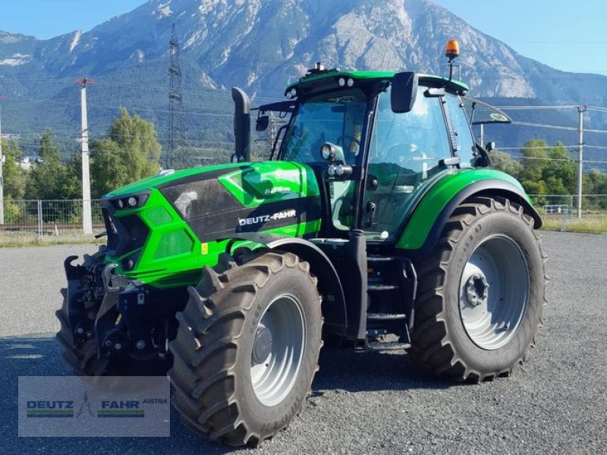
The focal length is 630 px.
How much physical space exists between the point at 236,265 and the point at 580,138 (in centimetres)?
5401

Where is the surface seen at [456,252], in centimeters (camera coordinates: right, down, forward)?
(131, 21, 543)

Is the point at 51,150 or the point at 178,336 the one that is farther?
the point at 51,150

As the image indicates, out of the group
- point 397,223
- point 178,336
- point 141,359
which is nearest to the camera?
point 178,336

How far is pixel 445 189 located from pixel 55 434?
375cm

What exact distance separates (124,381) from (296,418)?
5.09ft

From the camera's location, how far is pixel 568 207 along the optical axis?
1289 inches

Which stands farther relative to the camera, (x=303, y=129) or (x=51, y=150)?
(x=51, y=150)

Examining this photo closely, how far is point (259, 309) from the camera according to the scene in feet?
13.7

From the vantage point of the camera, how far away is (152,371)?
526 cm

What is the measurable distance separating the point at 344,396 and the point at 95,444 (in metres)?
2.01

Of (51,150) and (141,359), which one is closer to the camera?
(141,359)

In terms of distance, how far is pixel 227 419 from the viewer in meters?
3.95

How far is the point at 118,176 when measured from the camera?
56.8 metres

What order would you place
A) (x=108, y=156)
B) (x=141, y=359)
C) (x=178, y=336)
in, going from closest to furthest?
1. (x=178, y=336)
2. (x=141, y=359)
3. (x=108, y=156)

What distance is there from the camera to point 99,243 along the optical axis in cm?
2258

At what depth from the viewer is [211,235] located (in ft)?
15.8

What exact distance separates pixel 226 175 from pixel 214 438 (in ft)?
6.54

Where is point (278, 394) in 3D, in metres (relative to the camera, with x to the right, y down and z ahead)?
(-0.18, 1.19, 4.48)

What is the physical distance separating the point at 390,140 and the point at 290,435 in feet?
9.01

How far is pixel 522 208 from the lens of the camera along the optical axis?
626 centimetres

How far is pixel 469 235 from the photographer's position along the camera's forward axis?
5531 mm

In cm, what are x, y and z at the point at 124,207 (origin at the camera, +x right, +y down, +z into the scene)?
(-133, -15, 468)
